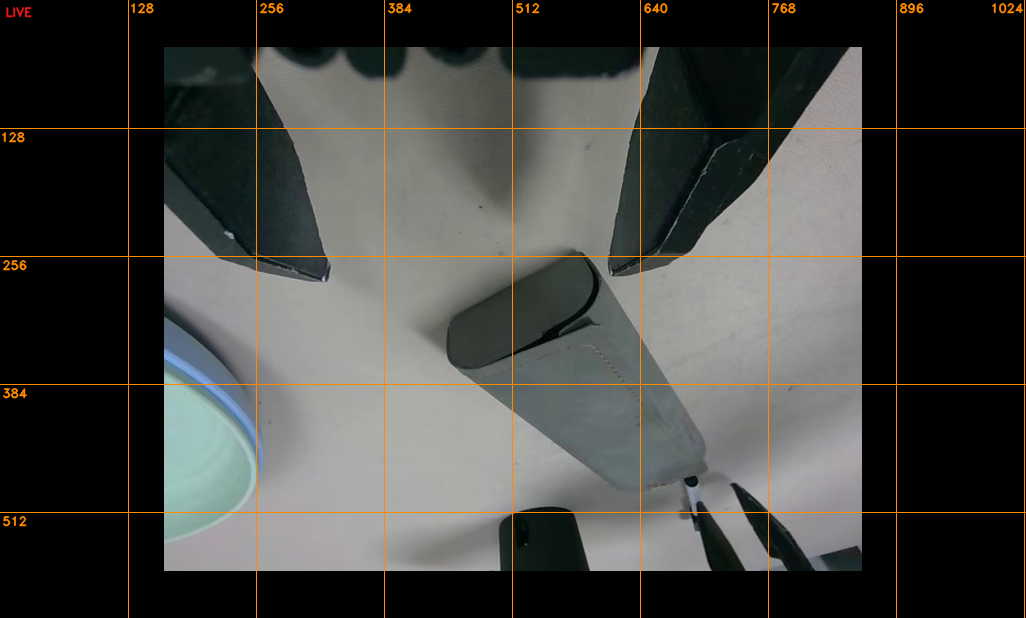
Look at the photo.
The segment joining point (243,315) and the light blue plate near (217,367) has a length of 1.9 cm.
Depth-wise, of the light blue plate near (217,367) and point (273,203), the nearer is point (273,203).
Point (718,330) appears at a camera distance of 18.6 cm.
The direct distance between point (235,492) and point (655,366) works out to 17.5 cm.
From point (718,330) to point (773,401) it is 8.6 cm.
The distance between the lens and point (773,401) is 23.7 cm.
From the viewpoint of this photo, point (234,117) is 6.9 cm away.
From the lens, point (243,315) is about 14.1 cm away.
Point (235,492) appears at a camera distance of 17.2 cm.
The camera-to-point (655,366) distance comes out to 16.4 cm.
